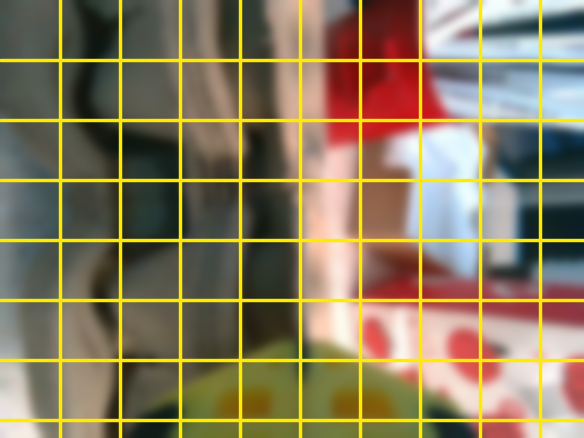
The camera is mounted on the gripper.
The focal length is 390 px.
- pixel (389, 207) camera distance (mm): 326
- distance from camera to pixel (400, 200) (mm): 322
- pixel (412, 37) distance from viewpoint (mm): 213
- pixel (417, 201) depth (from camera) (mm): 353
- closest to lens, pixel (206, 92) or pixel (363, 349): pixel (206, 92)
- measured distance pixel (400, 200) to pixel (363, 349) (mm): 134
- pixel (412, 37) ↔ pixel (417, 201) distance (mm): 171
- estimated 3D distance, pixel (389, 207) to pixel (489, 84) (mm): 118
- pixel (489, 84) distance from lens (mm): 254
